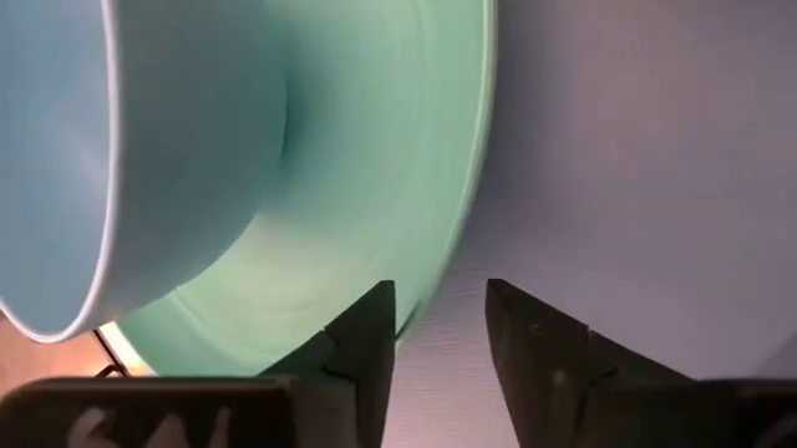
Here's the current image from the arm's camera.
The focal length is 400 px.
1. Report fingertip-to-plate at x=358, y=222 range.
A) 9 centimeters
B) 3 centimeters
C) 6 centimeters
C)
